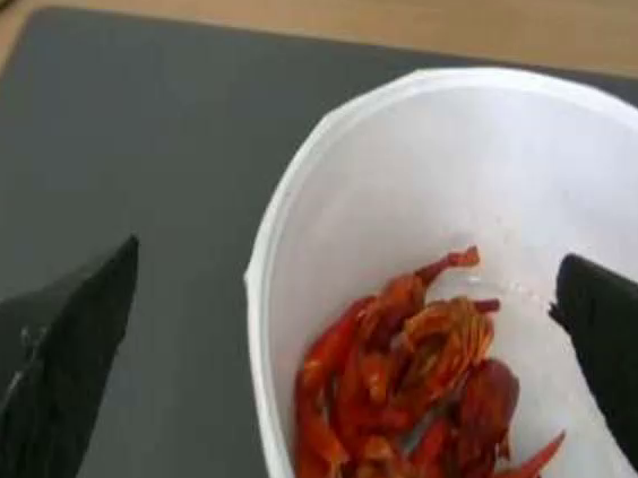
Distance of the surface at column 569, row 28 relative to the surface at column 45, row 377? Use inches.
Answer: 20.2
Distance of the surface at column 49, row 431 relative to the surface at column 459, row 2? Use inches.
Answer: 18.8
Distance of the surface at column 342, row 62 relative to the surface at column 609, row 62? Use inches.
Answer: 9.2
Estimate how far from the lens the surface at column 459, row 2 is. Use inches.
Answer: 19.6
